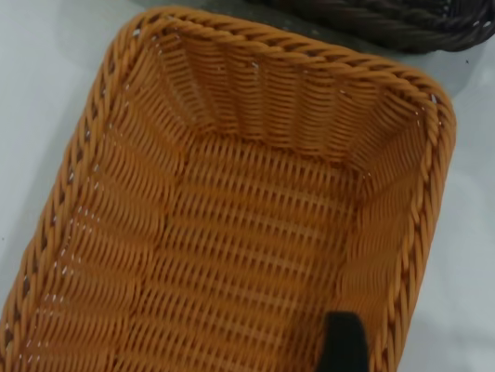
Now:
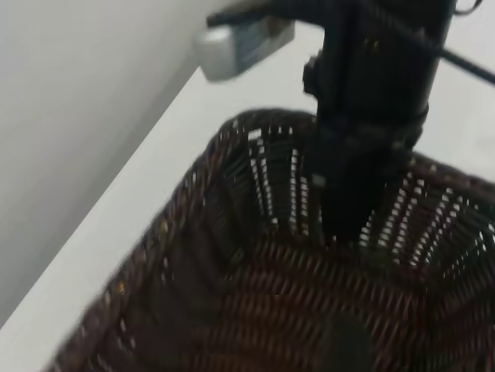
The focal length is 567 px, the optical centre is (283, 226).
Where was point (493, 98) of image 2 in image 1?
out of view
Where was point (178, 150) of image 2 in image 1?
out of view
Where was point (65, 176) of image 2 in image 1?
out of view
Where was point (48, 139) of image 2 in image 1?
out of view
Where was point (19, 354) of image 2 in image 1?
out of view
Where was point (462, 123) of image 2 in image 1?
out of view
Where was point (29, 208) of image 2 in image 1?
out of view
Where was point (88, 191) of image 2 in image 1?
out of view
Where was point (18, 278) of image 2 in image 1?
out of view
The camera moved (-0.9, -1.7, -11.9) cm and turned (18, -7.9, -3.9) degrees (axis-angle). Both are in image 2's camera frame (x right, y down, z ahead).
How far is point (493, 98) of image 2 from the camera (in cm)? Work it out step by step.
Match in image 1: out of view, so can't triangulate
Estimated depth: about 63.1 cm
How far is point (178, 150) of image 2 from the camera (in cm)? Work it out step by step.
Match in image 1: out of view, so can't triangulate
Estimated depth: about 68.5 cm
